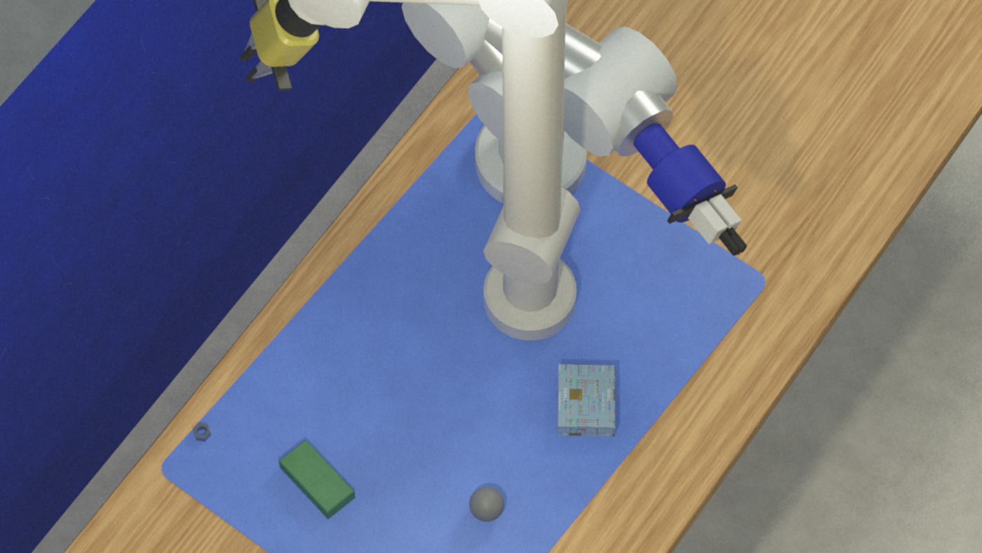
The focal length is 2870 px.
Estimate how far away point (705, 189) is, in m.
3.440
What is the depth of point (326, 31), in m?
4.108
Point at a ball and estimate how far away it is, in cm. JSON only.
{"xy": [486, 504], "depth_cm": 344.8}
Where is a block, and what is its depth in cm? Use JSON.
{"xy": [316, 479], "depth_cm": 348.2}
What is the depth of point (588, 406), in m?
3.525
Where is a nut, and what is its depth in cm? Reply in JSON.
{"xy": [199, 428], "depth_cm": 353.4}
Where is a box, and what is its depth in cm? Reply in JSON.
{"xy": [586, 400], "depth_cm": 353.0}
